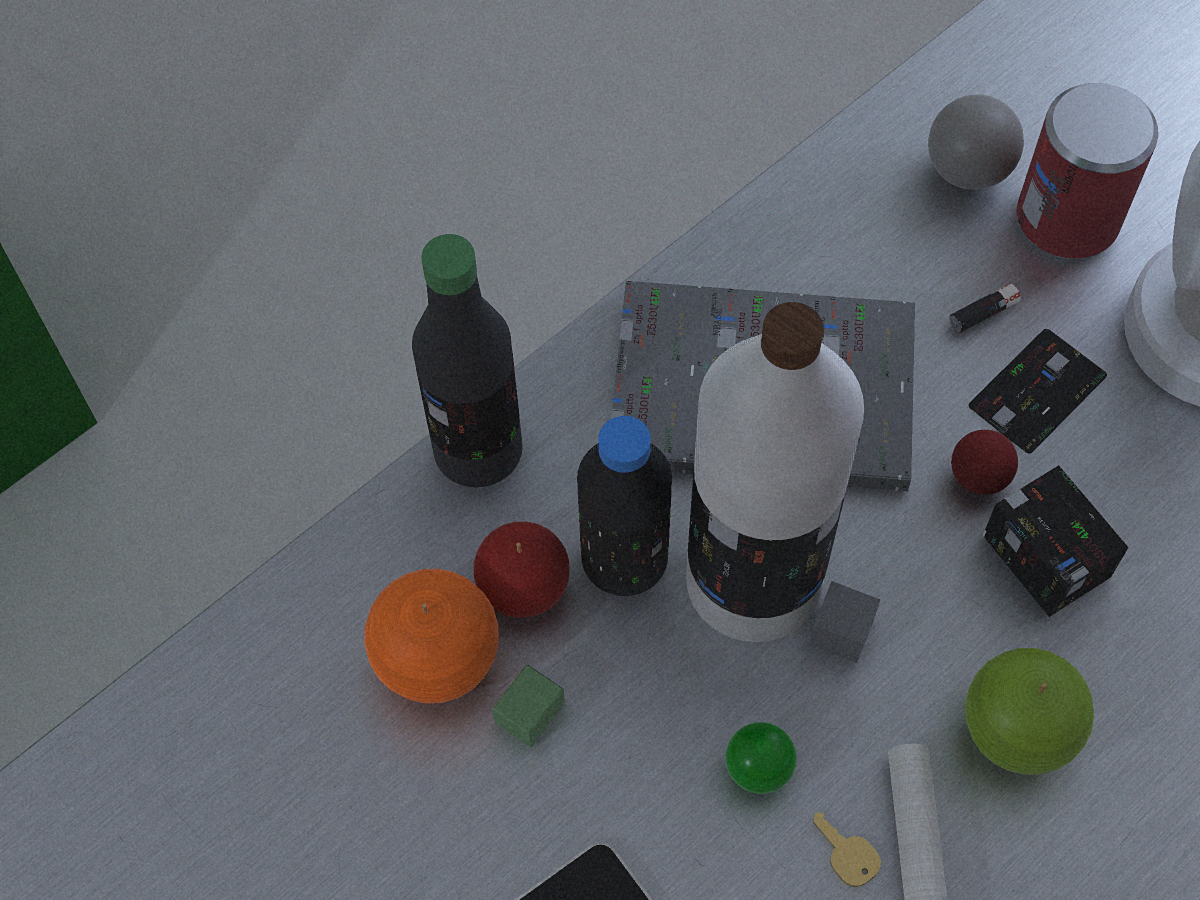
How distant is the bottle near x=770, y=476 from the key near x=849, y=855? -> Around 0.27 meters, point to point.
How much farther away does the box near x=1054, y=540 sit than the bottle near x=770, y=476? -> The box near x=1054, y=540 sits 0.18 meters further back.
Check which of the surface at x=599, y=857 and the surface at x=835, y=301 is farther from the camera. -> The surface at x=835, y=301, I'd say.
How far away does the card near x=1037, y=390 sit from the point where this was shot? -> Depth: 1.24 meters.
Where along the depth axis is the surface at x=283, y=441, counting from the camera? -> I'd estimate 2.29 meters.
